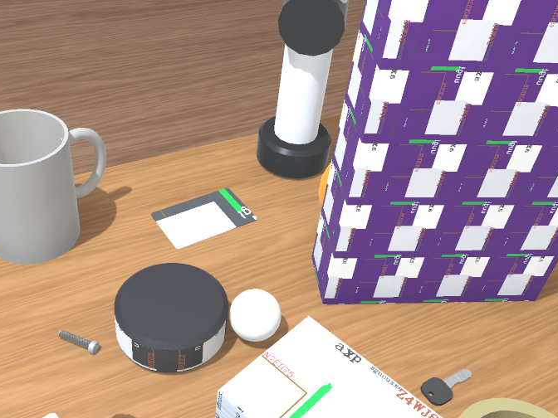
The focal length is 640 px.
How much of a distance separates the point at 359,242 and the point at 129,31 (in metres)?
1.965

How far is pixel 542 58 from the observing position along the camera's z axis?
0.399 meters

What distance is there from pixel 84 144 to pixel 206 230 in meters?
1.232

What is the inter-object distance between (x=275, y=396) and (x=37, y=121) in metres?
0.351

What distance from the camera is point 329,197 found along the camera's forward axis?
508 millimetres

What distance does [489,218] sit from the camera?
0.487m

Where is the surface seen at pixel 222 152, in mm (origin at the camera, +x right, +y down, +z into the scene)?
(-60, -61, 677)

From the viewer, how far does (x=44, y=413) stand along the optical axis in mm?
426

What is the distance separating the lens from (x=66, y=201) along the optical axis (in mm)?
514

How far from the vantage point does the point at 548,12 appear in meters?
0.379

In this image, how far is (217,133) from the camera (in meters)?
1.818

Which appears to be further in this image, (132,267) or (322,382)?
(132,267)

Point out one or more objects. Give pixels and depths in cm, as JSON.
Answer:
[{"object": "mug", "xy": [30, 191], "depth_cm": 47.8}, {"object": "card", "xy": [203, 217], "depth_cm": 59.3}, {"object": "ball", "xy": [255, 315], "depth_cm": 46.8}, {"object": "bolt", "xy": [80, 341], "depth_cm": 46.5}]

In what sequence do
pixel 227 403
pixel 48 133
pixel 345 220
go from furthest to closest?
1. pixel 48 133
2. pixel 345 220
3. pixel 227 403

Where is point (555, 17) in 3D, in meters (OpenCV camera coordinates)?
(0.161, -0.112, 0.382)

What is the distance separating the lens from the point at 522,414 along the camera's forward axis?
1.467 ft

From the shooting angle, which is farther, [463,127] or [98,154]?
[98,154]

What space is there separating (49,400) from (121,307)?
0.080 metres
